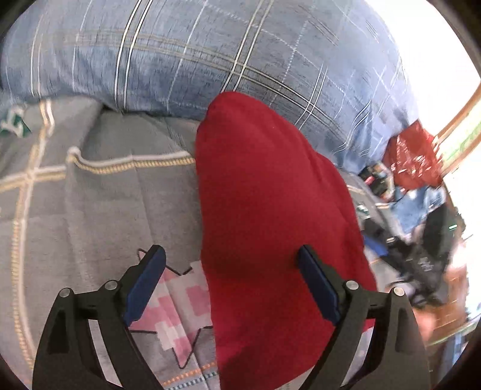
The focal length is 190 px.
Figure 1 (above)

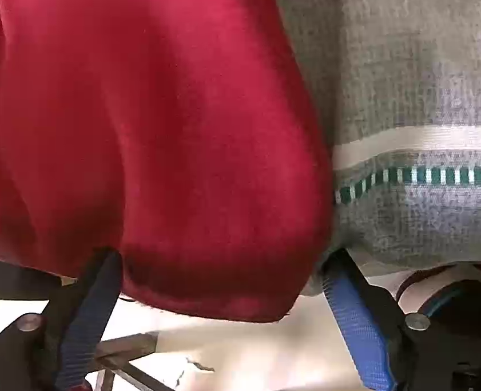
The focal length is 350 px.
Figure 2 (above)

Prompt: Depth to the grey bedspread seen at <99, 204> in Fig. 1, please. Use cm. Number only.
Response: 13.3

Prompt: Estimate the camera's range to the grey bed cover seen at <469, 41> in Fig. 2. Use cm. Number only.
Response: 6.9

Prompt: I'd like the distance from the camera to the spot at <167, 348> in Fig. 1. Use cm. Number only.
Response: 9.5

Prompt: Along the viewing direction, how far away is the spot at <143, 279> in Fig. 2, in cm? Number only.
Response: 11.3

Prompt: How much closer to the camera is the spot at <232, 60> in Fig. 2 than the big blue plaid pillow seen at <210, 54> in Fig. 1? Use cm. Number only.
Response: 11.8

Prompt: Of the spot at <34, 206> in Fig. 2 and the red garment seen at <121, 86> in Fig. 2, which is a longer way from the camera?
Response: spot at <34, 206> in Fig. 2

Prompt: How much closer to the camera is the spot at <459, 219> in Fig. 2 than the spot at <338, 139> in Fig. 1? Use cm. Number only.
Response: 30.6

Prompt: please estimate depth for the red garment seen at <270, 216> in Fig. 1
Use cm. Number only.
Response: 12.4

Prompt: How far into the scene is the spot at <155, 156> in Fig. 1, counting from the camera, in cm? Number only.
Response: 19.1

